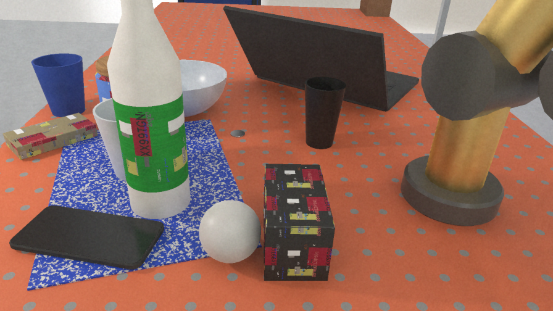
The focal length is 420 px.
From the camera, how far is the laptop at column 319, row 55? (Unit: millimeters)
~784 mm

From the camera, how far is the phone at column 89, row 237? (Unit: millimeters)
~468 mm

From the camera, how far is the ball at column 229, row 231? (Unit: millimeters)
~416 mm

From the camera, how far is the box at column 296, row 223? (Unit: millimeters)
~405 mm

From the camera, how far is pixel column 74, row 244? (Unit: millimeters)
~457 mm

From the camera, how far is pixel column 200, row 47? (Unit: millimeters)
~1177 mm

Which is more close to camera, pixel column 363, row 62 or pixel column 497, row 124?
Pixel column 497, row 124

